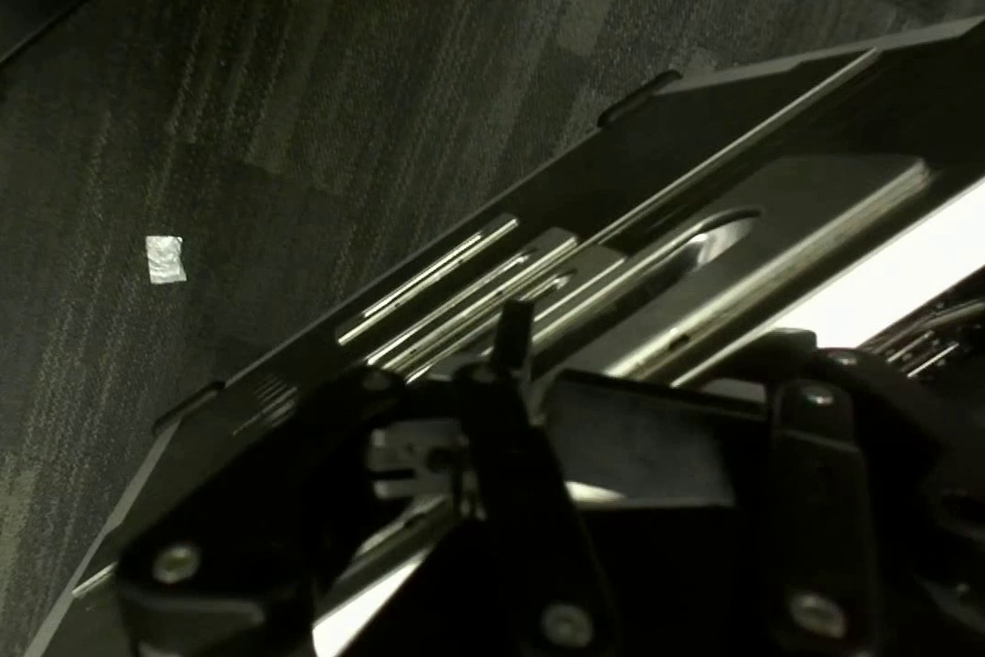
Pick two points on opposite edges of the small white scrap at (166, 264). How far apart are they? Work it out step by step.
Actual size ≈ 7.4 cm
Opposite edges: (163, 235), (169, 283)
Apparent size = sqrt((169 - 163)^2 + (283 - 235)^2) = 48 px
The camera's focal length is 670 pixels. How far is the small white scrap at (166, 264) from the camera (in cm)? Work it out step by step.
Depth = focal length * actual size / apparent size = 670 * 7.4 / 48 = 103.3 cm
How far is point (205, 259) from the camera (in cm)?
102.4
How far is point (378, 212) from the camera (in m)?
1.03
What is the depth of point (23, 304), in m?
1.01
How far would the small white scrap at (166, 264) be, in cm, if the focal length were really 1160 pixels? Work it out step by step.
Depth = focal length * actual size / apparent size = 1160 * 7.4 / 48 = 178.8 cm
